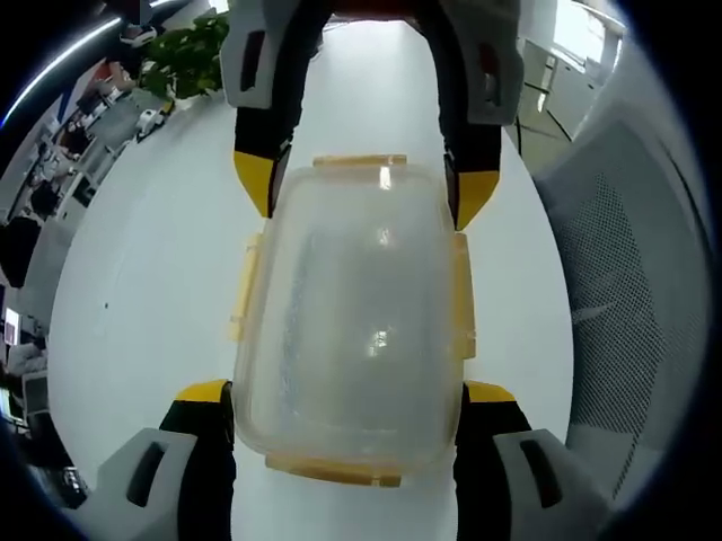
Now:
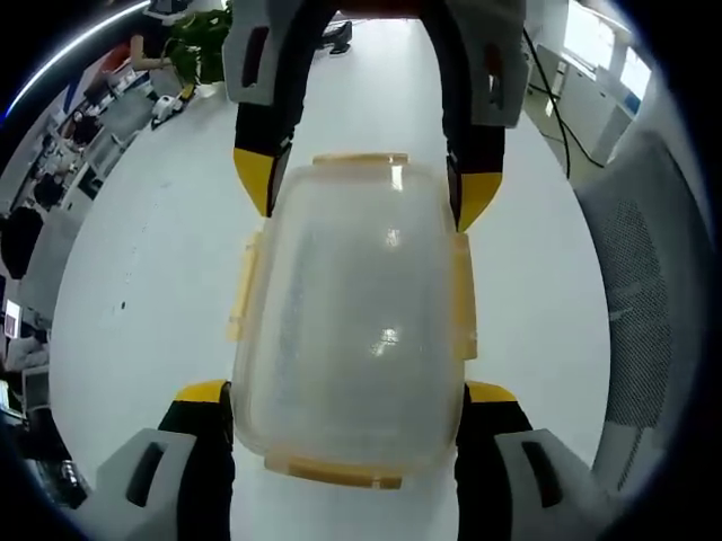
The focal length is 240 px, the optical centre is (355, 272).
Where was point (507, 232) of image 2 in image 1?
hidden
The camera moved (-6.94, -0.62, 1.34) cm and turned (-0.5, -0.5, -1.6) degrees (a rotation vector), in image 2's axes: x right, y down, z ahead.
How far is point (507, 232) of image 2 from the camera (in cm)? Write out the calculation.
Match in image 1: hidden, so can't triangulate
Depth by eye ≈ 18.5 cm
